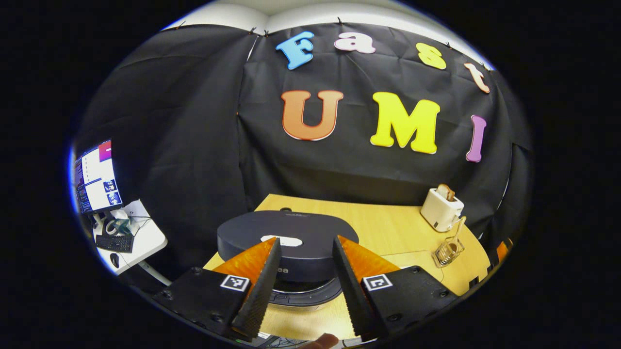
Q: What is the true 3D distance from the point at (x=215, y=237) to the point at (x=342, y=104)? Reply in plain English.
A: approx 1133 mm
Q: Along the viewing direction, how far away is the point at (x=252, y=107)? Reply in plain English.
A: 704 mm from the camera.
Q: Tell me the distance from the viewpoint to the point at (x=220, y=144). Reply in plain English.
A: It's 712 mm away.
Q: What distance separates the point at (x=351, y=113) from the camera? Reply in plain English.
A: 616 mm or so.
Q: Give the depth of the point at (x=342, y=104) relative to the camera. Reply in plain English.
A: The depth is 614 mm.
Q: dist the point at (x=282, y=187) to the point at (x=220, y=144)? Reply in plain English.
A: ~441 mm
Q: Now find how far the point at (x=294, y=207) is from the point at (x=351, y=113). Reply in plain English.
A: About 556 mm apart.
